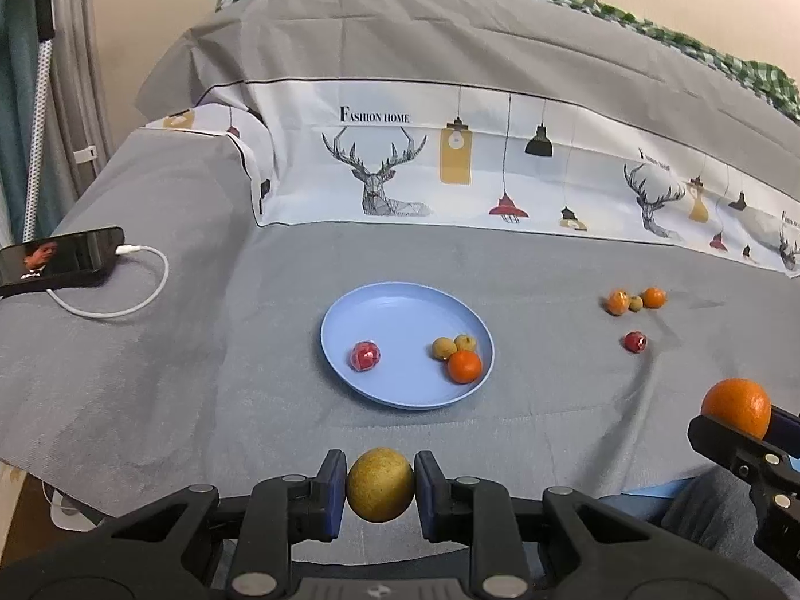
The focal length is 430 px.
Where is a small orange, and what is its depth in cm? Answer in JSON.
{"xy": [463, 366], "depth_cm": 47.2}
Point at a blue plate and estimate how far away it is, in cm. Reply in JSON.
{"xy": [402, 317], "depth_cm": 54.1}
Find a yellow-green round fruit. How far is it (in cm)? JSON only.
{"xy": [380, 477], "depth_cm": 12.7}
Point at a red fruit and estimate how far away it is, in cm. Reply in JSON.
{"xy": [364, 356], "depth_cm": 46.7}
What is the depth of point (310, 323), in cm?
52.7
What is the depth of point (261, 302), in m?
0.545
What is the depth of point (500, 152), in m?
0.751
